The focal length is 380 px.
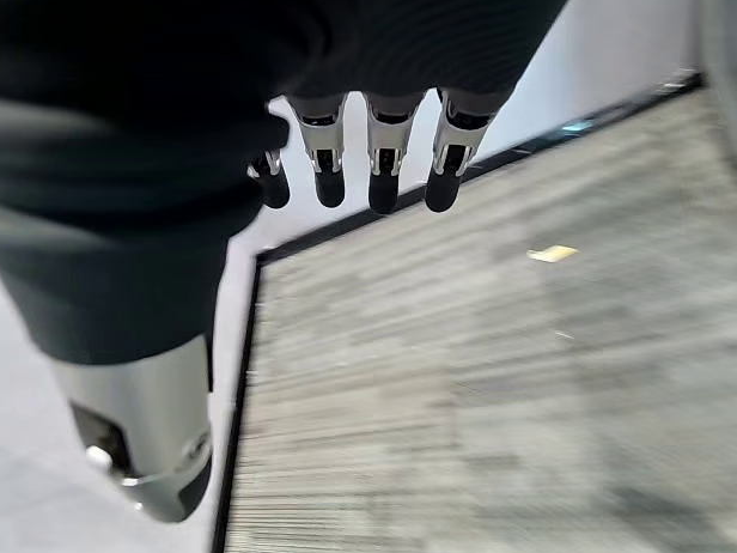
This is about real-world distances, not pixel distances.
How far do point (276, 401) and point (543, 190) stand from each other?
744mm

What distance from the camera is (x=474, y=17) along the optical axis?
0.225 feet

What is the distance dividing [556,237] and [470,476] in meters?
0.444

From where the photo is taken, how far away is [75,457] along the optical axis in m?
0.624

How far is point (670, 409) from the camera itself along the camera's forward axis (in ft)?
1.657

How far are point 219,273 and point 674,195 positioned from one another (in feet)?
2.546

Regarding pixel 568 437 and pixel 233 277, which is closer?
pixel 568 437

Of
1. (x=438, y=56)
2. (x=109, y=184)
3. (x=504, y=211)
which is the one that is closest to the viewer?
(x=109, y=184)

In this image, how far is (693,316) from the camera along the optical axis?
0.543m

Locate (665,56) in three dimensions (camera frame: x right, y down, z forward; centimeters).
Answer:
(54.6, -40.3, 72.3)

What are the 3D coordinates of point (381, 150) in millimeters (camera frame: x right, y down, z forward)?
(5, -51, 155)

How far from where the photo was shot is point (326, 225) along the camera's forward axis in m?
1.090

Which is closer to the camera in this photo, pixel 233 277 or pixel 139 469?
pixel 139 469

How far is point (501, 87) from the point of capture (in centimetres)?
9.4

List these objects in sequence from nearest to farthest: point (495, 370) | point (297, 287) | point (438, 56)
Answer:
point (438, 56), point (495, 370), point (297, 287)

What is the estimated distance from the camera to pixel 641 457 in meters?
0.496

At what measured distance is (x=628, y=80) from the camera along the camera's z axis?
76.6 cm

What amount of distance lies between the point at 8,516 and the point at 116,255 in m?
0.781

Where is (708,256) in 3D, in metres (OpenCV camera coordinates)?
(0.495, -0.028, 0.567)

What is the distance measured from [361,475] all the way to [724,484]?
20.22 inches

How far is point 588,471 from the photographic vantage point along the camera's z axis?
1.696 ft

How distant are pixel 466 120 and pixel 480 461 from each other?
0.601 metres
